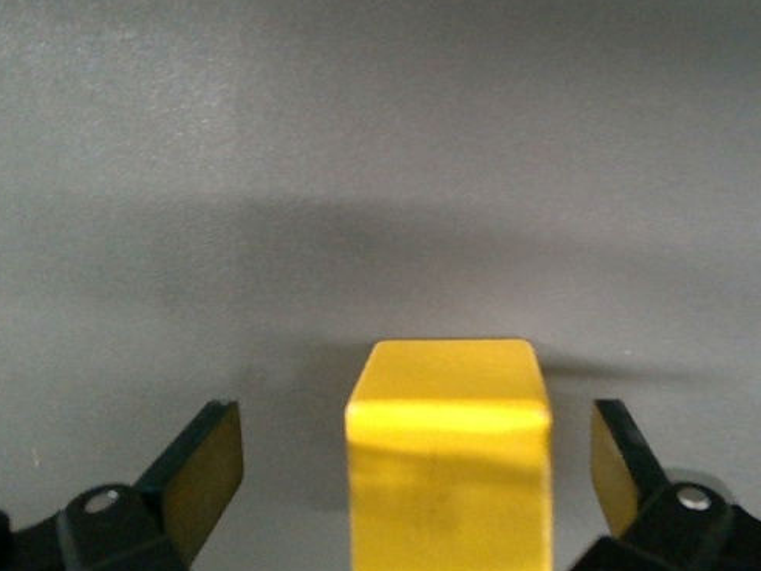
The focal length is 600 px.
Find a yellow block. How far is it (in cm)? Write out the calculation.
Pixel: (447, 415)
Edge pixels: (349, 461), (550, 458)
Apparent size = √((550 - 349)² + (461 - 458)²) = 201 px
Actual size ≈ 4.7 cm
Depth = focal length · actual size / apparent size = 600 · 4.7 / 201 = 14.0 cm
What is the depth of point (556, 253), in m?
0.18
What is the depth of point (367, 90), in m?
0.18
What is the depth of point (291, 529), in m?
0.20
